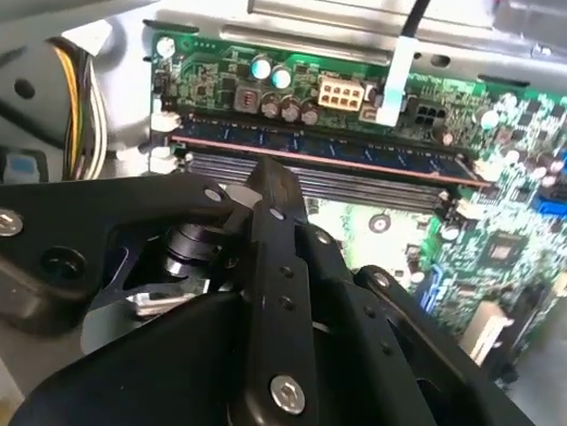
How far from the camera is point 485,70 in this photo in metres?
0.205

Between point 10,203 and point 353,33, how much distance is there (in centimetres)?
16.8

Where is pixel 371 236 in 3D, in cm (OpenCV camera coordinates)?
(4.8, 1.3, 24.0)

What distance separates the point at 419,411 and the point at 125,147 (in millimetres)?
185

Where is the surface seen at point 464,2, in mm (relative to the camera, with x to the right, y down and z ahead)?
(81, -95, 194)

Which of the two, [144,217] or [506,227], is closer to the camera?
[144,217]

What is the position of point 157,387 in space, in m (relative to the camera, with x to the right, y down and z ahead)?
(-0.018, 0.025, 0.063)

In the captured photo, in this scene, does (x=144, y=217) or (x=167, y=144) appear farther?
(x=167, y=144)

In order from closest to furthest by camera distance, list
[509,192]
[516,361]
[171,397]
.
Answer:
1. [171,397]
2. [509,192]
3. [516,361]

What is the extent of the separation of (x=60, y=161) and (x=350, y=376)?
20.2cm

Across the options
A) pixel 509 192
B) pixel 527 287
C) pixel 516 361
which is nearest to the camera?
pixel 509 192

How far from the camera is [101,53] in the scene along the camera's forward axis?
0.638ft

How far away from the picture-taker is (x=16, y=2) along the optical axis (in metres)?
0.078

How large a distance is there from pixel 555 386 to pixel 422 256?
0.115 m

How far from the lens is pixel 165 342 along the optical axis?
0.232 ft

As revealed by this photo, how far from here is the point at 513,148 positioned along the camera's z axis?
0.215m

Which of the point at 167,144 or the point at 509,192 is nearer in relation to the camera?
the point at 167,144

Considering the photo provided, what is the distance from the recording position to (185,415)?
0.200 feet

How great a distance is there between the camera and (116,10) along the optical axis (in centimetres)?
11.9

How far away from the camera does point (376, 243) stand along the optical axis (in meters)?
0.242

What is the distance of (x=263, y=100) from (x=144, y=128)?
0.065m

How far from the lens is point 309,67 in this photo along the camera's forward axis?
191mm

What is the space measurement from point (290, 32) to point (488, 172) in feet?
0.364
